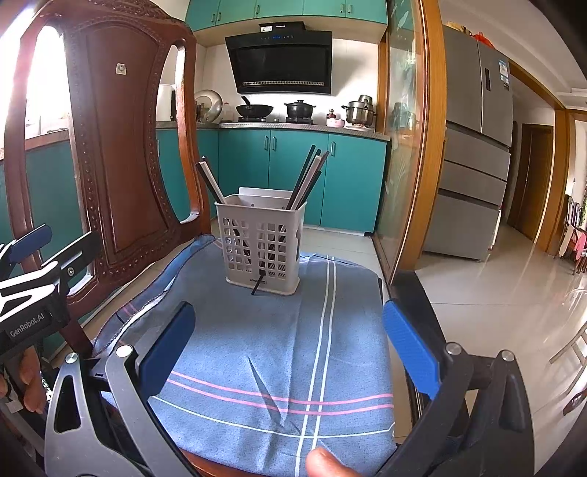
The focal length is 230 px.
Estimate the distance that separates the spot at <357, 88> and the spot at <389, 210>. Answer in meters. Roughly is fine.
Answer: Approximately 1.2 m
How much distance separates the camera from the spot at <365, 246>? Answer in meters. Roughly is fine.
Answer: Approximately 1.6 m
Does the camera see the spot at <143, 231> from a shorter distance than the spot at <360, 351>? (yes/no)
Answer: No
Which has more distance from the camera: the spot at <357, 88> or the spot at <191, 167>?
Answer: The spot at <357, 88>
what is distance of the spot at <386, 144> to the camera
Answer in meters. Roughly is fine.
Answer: Approximately 1.4 m
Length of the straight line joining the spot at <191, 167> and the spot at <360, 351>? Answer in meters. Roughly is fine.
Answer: Approximately 0.5 m
